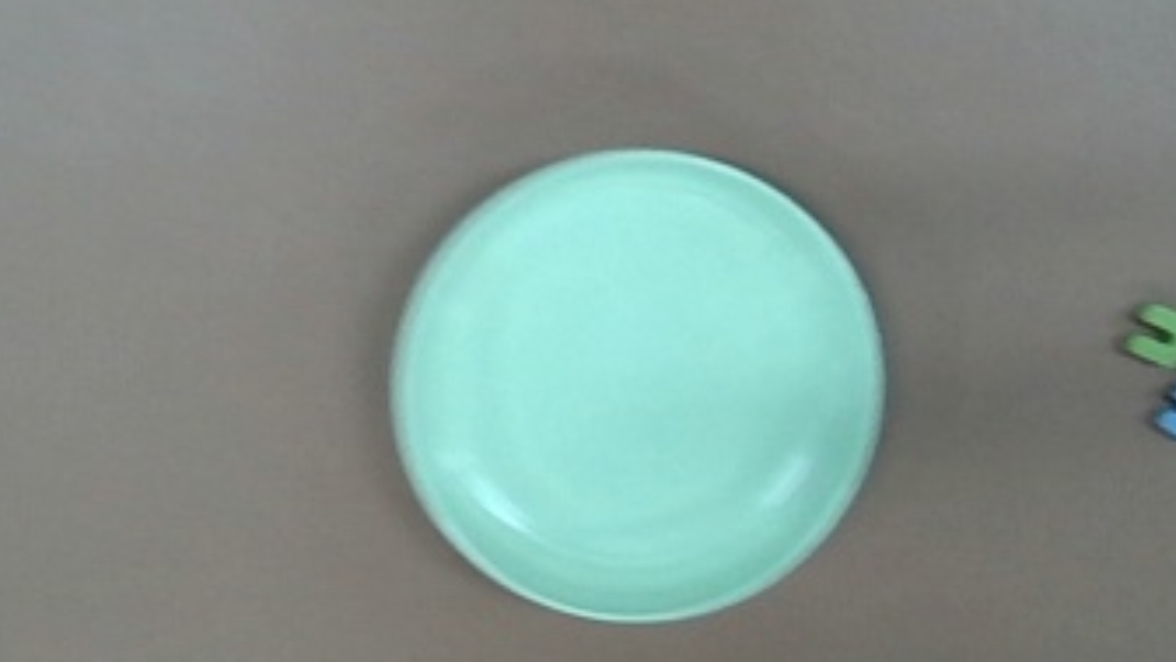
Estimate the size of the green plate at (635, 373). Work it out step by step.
Actual size ≈ 20.3 cm
Edge pixels: (393, 385), (883, 385)
Apparent size = 883 - 393 = 490 px
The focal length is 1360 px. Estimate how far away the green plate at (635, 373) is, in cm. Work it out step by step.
Distance from the camera = focal length × actual size / apparent size = 1360 × 20.3 / 490 = 56.3 cm
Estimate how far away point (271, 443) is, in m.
0.588
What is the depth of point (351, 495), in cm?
59.4
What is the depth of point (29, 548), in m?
0.593
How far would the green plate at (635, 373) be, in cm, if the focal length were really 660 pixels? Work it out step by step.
Distance from the camera = focal length × actual size / apparent size = 660 × 20.3 / 490 = 27.3 cm
